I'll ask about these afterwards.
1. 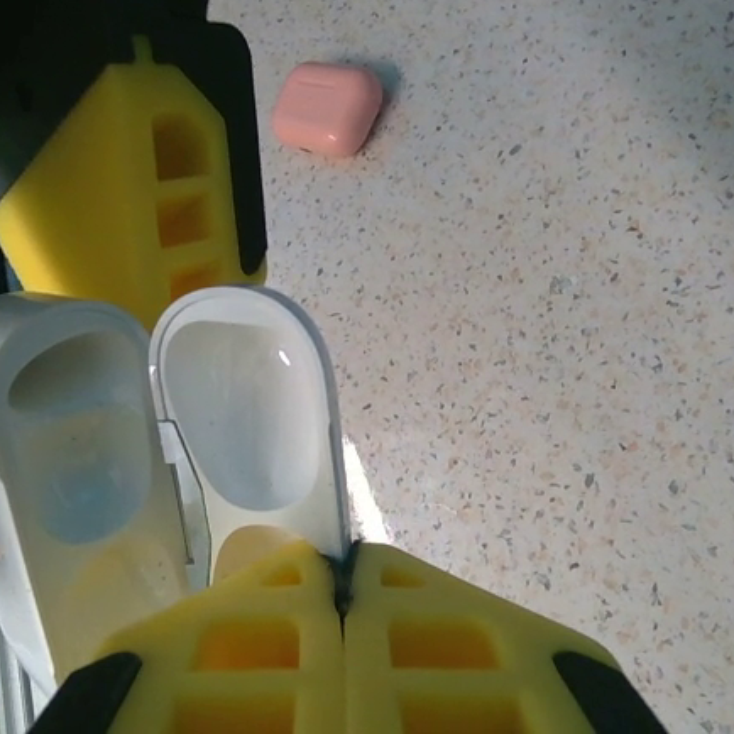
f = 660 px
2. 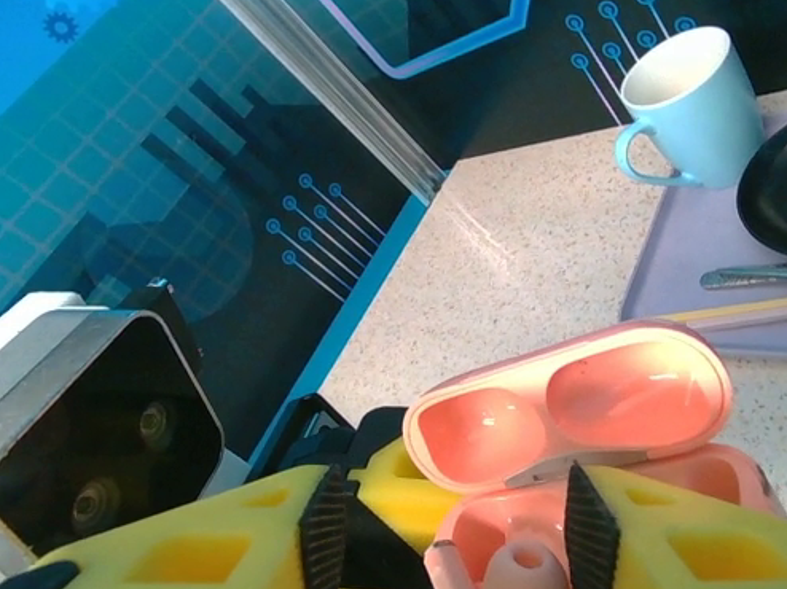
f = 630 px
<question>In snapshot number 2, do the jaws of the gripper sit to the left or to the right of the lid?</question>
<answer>left</answer>
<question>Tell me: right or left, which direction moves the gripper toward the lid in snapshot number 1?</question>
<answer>left</answer>
